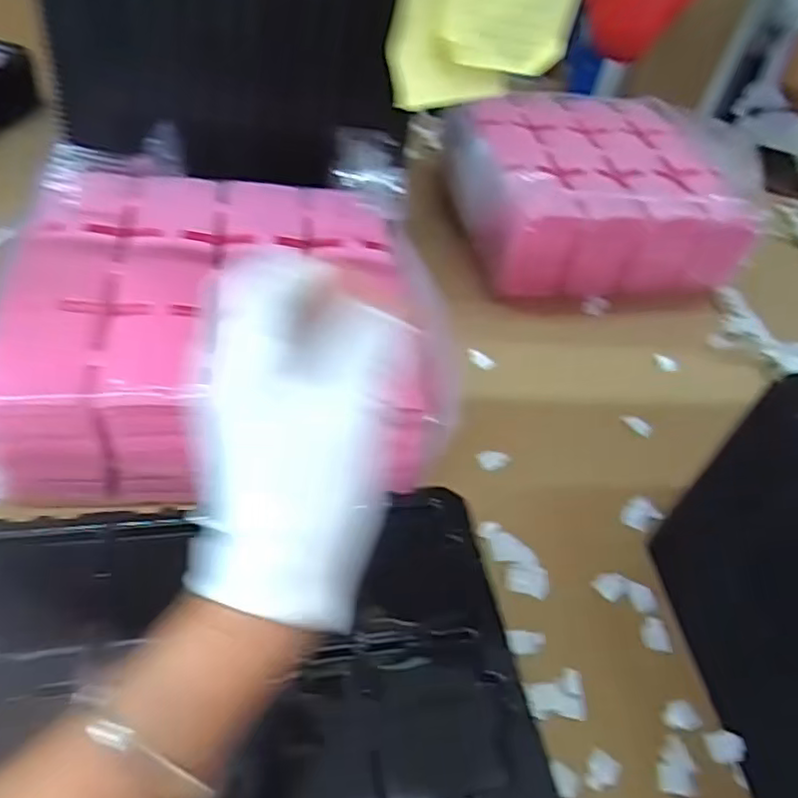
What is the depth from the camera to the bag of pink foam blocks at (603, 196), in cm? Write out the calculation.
Edges: (448, 194), (763, 194)
Physical size parallel to the image plane: about 39.4 cm
Apparent size = 763 - 448 = 315 px
Focal length: about 660 px
Distance from the camera = focal length * physical size / apparent size = 660 * 39.4 / 315 = 82.6 cm
